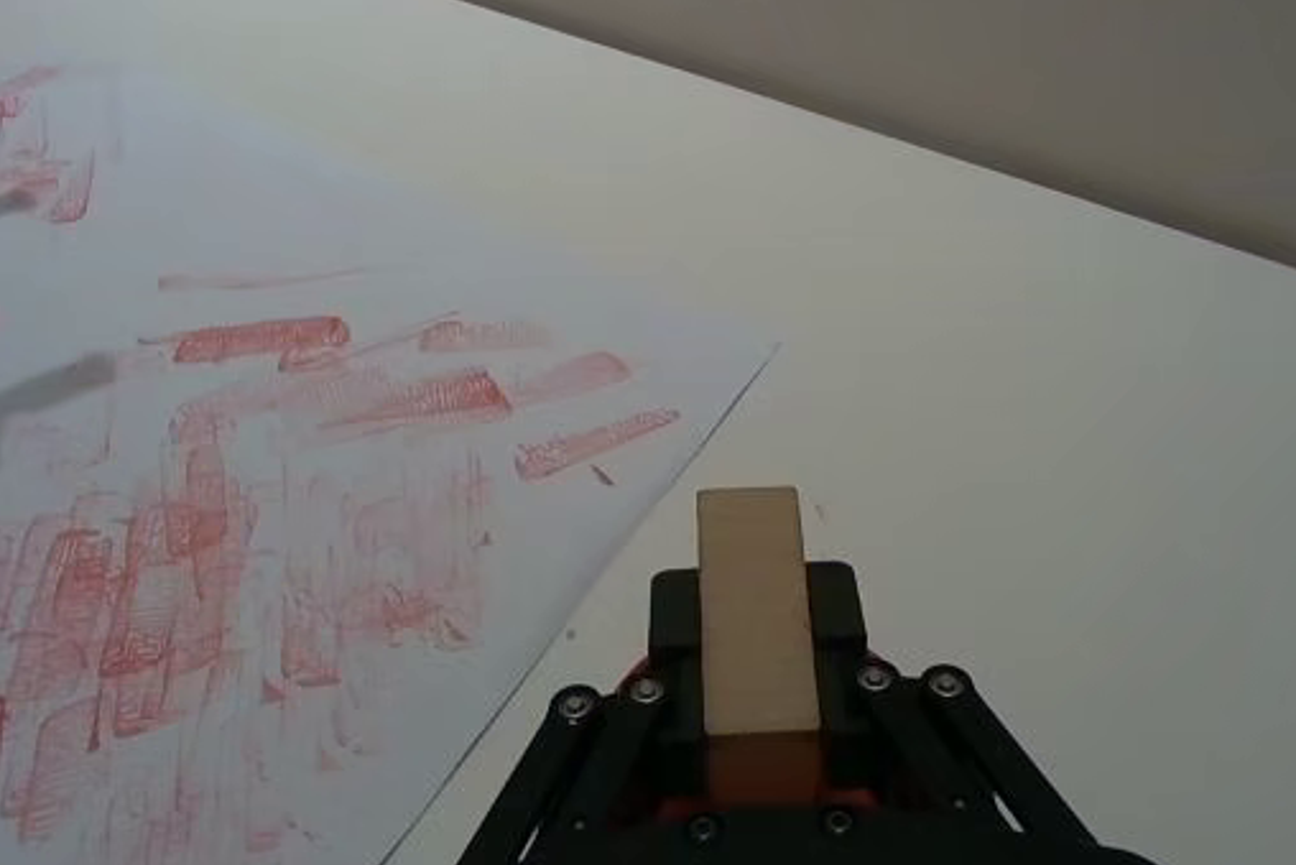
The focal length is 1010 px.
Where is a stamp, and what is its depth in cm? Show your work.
Location: (753, 606)
Endpoints: (701, 649), (815, 642)
Span in the image = sqrt((815 - 701)^2 + (649 - 642)^2) = 114 px
True span ≈ 1.7 cm
Depth = focal length * true span / span in the image = 1010 * 1.7 / 114 = 15.1 cm
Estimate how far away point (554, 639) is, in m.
0.20
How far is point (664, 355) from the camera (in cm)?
26.2
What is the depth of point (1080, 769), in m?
0.19
